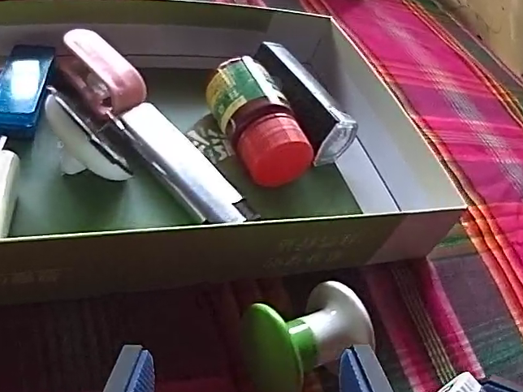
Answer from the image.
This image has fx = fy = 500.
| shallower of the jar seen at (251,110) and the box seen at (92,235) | The box |
